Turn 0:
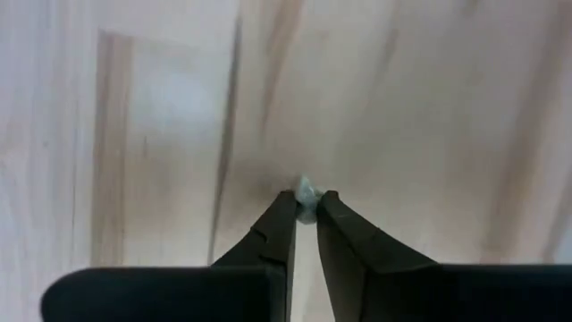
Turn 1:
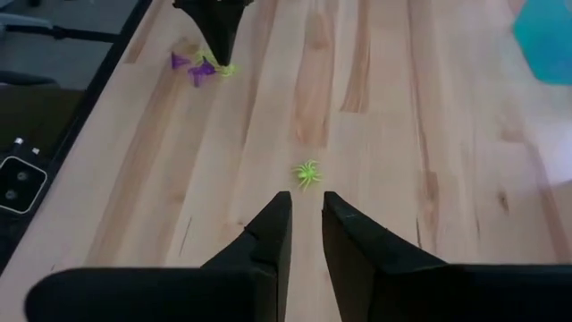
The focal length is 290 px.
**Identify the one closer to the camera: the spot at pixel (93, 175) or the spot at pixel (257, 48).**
the spot at pixel (93, 175)

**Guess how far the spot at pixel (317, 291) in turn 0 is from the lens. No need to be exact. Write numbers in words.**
thirteen centimetres

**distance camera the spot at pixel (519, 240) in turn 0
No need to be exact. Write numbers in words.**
thirteen centimetres

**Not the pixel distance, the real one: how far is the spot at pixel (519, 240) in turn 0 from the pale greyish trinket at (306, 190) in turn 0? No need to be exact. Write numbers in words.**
eleven centimetres

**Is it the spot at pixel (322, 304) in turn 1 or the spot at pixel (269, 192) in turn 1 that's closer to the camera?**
the spot at pixel (322, 304) in turn 1

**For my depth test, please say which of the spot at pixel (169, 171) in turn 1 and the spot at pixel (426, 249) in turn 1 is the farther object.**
the spot at pixel (169, 171) in turn 1

